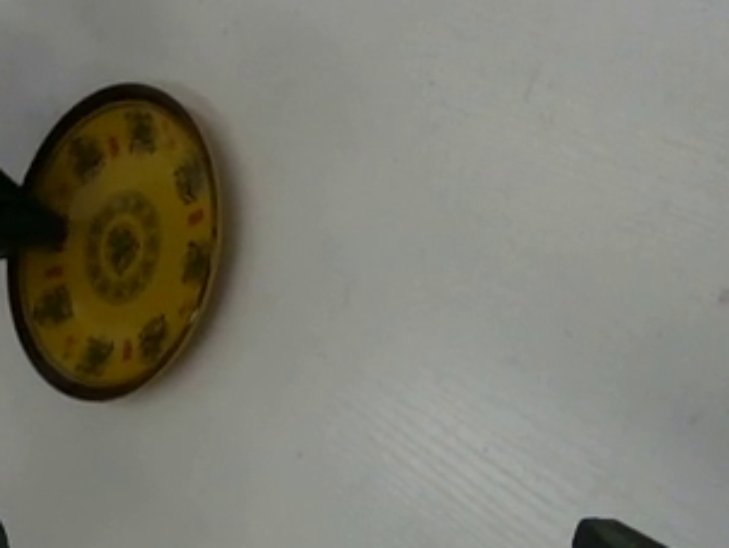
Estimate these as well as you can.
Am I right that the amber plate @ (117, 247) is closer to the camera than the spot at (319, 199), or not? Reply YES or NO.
NO.

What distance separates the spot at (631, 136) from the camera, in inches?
~13 in.

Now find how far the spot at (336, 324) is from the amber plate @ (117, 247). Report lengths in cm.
~14 cm.

